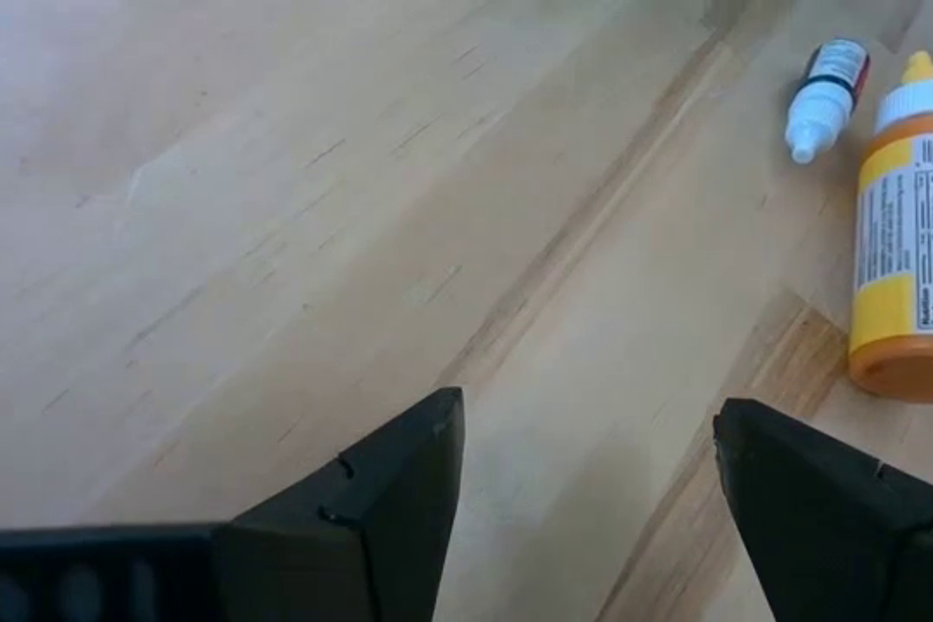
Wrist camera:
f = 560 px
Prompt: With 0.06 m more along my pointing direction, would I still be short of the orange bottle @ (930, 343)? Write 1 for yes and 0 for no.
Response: 0

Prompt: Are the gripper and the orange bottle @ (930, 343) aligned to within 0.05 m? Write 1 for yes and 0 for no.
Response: 0

